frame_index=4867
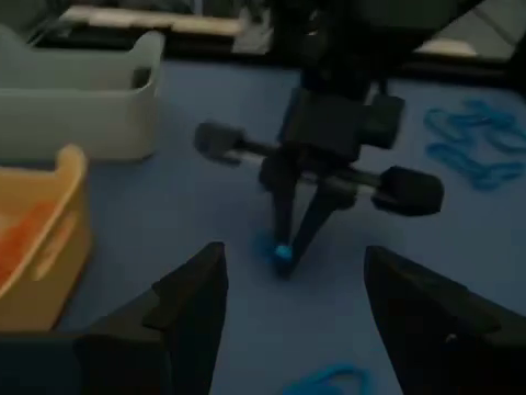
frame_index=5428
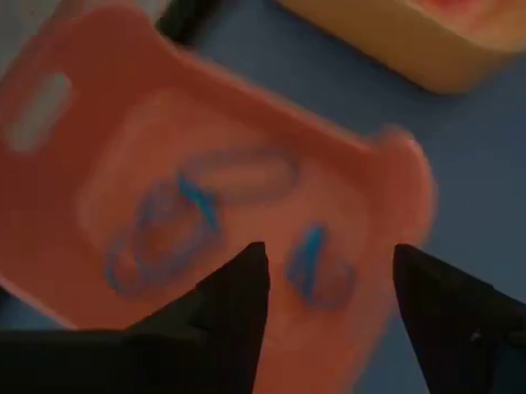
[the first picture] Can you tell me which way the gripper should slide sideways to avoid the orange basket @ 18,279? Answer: right
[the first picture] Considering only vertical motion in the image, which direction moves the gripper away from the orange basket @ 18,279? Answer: up
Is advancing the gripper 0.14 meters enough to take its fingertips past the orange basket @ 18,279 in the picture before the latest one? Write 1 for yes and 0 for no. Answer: 1
